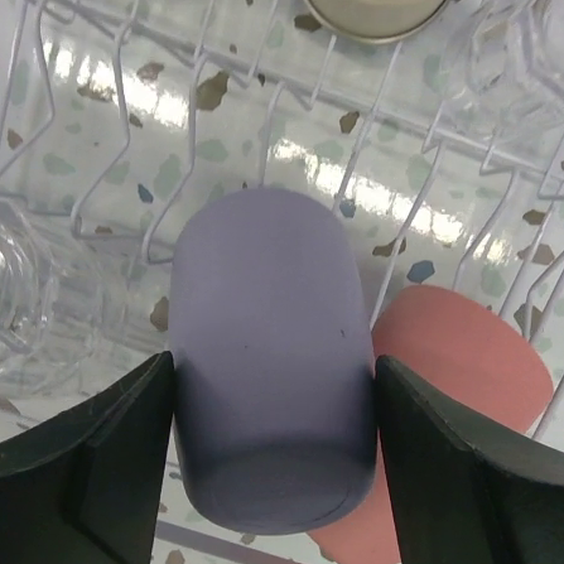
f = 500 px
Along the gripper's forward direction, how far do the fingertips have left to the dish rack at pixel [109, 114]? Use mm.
162 mm.
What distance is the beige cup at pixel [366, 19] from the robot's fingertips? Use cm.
15.8 cm.
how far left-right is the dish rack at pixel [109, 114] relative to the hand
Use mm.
88 mm left.
